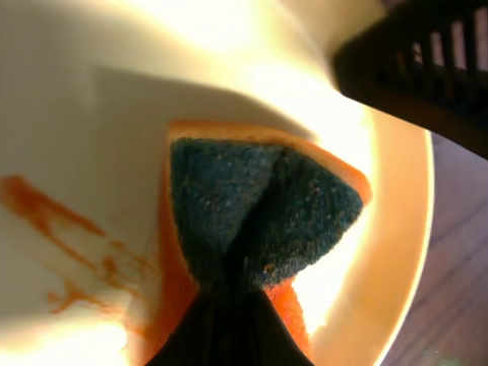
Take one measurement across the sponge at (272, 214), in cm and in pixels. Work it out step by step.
Actual size ≈ 4.6 cm
Opposite edges: (172, 207), (355, 220)
Size in the image = √((355 − 172)² + (220 − 207)²) = 183 px
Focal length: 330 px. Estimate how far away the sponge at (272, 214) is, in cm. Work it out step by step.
Distance from the camera = focal length × actual size ÷ size in the image = 330 × 4.6 ÷ 183 = 8.3 cm
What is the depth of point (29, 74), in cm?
8.6
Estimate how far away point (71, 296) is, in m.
0.098
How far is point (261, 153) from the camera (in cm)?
8.0
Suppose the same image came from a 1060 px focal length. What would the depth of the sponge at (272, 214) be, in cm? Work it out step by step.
Distance from the camera = focal length × actual size ÷ size in the image = 1060 × 4.6 ÷ 183 = 26.6 cm
